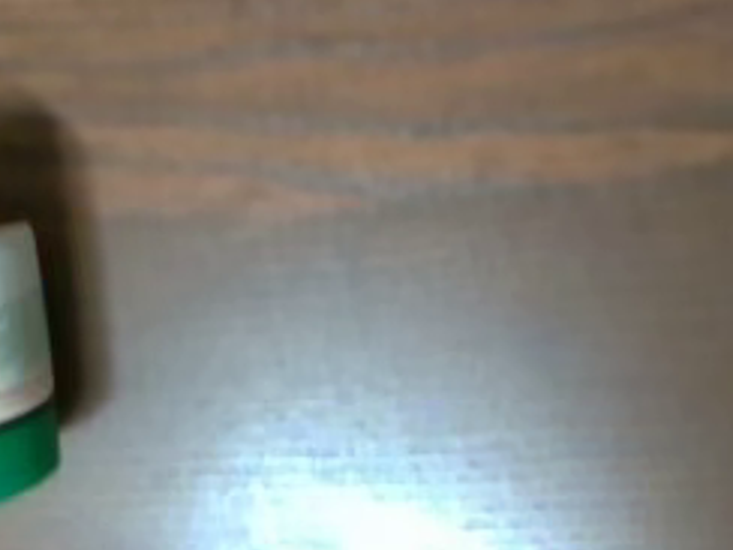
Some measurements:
> What's the depth of the spot at pixel (683,371) in this frame? No need to be exact. Tell me briefly.
32 cm from the camera.
> distance camera the spot at pixel (58,22)
No need to be exact. Tell me briefly.
Maybe 33 cm.
> what depth is the spot at pixel (121,443) at
No need to be exact. Tell me briefly.
35 cm.
> The spot at pixel (416,395) — depth? No need to be exact. Tell me briefly.
33 cm.
> depth from camera for the spot at pixel (683,353)
No need to be exact. Answer in a sentence.
The depth is 31 cm.
> How far back from the lens is the spot at pixel (199,383)? No need to be exact. Answer in a sentence.
The spot at pixel (199,383) sits about 34 cm away.
